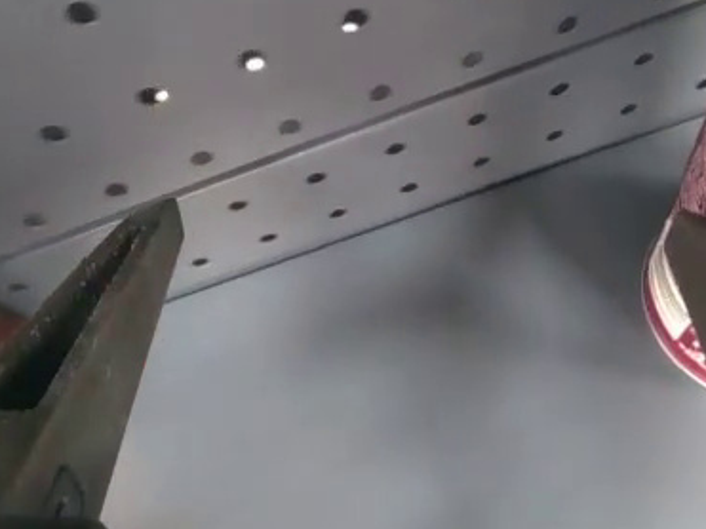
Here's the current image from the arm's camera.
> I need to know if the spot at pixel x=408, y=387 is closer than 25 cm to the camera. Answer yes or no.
Yes
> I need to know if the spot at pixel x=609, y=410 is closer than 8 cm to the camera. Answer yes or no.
No
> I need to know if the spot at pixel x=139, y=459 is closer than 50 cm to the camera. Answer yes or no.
Yes
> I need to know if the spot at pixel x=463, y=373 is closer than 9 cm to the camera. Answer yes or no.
No
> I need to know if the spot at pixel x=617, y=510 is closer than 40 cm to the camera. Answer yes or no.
Yes
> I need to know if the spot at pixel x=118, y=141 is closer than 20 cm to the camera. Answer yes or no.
Yes
